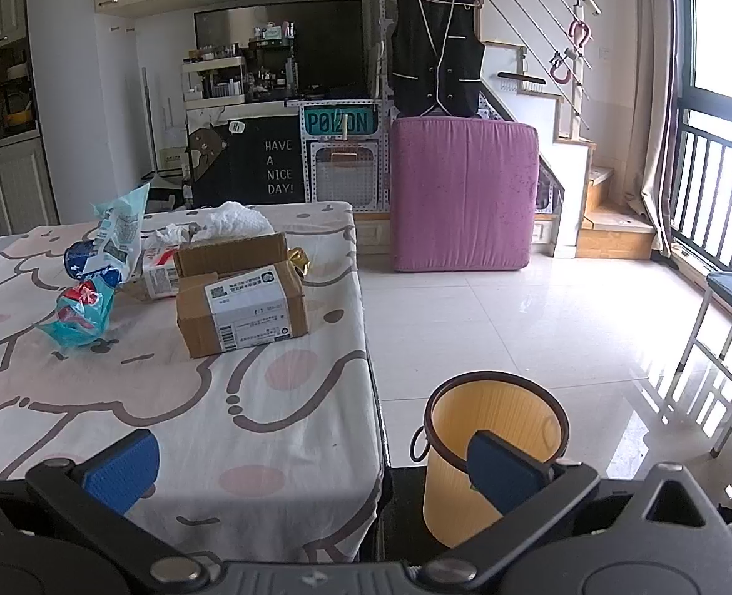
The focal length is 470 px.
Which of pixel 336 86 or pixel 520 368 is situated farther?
pixel 336 86

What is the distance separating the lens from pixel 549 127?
2.269m

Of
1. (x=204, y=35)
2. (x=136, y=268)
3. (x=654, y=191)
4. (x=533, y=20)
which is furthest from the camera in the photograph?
(x=654, y=191)

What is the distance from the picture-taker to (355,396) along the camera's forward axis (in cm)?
40.4

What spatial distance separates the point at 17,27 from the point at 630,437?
345.9 centimetres

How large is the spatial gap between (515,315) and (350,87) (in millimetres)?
1503

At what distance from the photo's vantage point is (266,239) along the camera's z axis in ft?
1.680

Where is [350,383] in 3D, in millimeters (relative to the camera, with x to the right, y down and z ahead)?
(-13, 78, 419)

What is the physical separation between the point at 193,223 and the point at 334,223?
0.897 feet

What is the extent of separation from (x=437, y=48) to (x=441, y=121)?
378 mm

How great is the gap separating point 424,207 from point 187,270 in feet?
6.030

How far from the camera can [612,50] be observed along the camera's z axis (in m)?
2.432

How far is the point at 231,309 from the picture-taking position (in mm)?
443

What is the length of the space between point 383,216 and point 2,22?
2505 mm

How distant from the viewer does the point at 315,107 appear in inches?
85.75

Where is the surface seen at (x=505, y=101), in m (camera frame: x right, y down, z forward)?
(0.740, -1.011, 2.192)

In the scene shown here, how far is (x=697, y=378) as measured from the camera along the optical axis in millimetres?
1647

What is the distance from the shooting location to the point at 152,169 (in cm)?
260.5

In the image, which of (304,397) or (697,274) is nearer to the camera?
(304,397)

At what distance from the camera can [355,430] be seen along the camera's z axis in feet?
1.210

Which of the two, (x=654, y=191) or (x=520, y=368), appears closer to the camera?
(x=520, y=368)

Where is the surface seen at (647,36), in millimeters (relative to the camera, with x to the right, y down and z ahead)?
(1888, -1711, 2283)

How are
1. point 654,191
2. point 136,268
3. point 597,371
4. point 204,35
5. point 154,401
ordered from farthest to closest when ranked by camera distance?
point 654,191, point 204,35, point 597,371, point 136,268, point 154,401
